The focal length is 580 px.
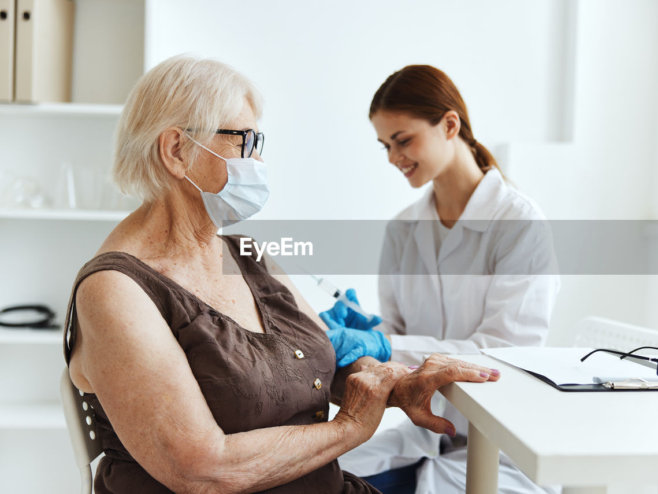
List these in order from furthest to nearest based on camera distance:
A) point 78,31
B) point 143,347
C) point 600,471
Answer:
point 78,31, point 143,347, point 600,471

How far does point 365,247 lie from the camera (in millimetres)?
2370

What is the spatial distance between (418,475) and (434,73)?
41.2 inches

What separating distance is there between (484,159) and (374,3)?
0.95 metres

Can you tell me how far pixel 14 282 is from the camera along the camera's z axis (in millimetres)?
2249

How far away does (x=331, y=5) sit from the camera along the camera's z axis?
2.29 m

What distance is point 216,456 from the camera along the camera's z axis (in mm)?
848

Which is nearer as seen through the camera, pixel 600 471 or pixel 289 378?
pixel 600 471

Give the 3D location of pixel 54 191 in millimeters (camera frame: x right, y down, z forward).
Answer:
(-1046, -210, 2223)

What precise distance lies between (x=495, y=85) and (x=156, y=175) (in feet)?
5.60

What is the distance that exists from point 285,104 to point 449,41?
0.71 metres

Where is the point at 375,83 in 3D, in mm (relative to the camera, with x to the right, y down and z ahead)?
(187, -652, 2325)

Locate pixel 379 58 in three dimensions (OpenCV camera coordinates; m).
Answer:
(0.20, -0.75, 2.32)

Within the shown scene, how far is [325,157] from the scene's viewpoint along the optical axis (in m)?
2.33

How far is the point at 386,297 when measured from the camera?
5.95ft

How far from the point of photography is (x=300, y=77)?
2298 millimetres

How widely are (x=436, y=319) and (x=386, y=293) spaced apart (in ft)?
0.68

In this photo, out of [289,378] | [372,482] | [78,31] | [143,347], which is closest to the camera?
[143,347]

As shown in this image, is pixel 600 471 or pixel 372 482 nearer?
pixel 600 471

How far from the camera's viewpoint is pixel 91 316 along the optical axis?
846 millimetres

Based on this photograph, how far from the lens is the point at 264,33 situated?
2.28 m

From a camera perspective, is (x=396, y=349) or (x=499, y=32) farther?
(x=499, y=32)

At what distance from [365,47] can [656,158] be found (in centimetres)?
126
